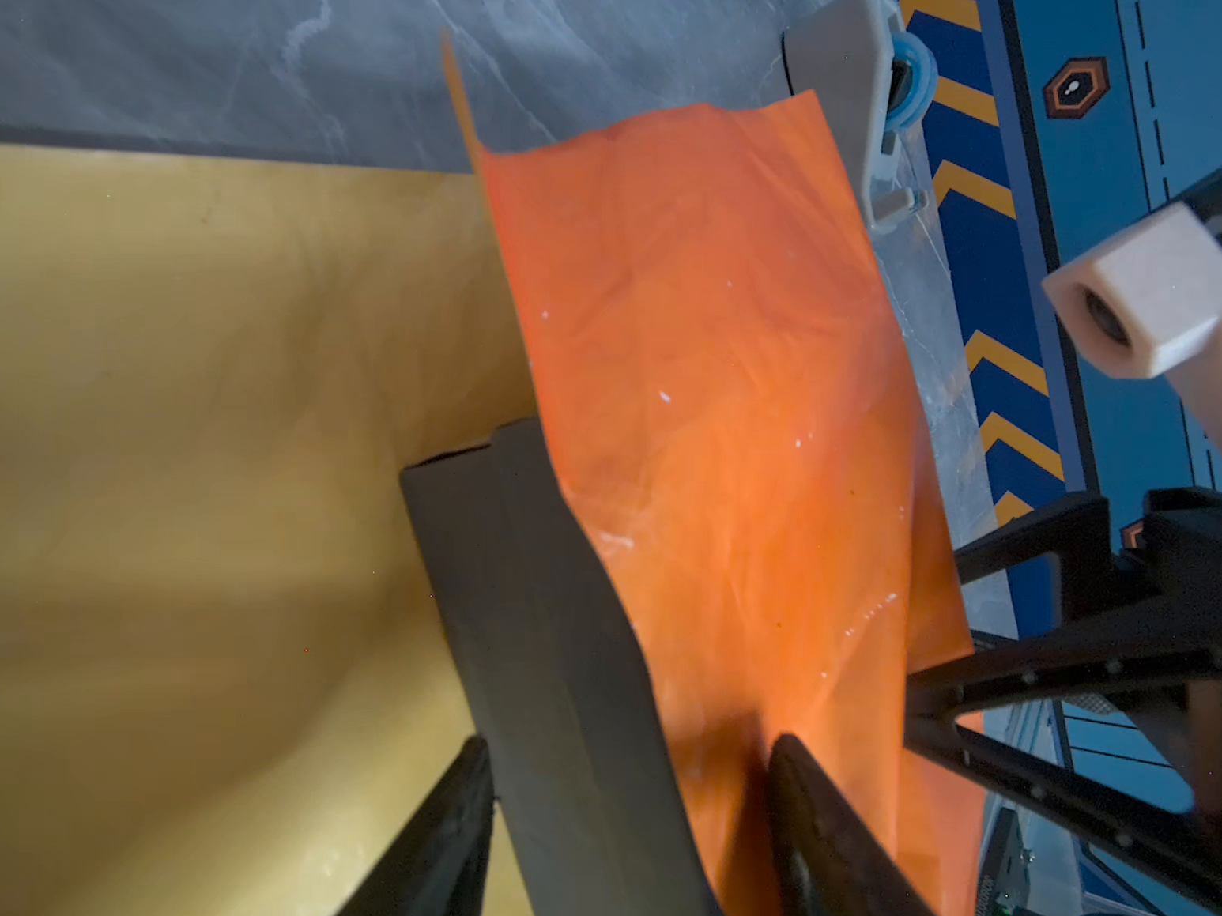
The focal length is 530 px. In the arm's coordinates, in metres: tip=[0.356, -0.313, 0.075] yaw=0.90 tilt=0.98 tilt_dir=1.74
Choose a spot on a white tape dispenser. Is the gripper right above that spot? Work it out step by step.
White tape dispenser: at (838, 99)
Spot straight below the gripper: (635, 765)
Error right in the picture ≈ 0.182 m
Error up in the picture ≈ 0.272 m
Picture right, in the arm's axes = (cos(yaw), sin(yaw)) = (cos(0.90), sin(0.90)) = (0.622, 0.783)
Picture up, in the arm's axes = (-sin(yaw), cos(yaw)) = (-0.783, 0.622)
Move = error right × picture right + error up × picture up = 0.182 × (0.622, 0.783) + 0.272 × (-0.783, 0.622) = (-0.100, 0.312) m
New position = tip + move = (0.356, -0.313) + (-0.100, 0.312) = (0.256, -0.001) m
Length of the move = √((-0.100)² + 0.312²) = 0.328 m
Lined up (within 0.02 m)? 0.328 ≥ 0.02, so no
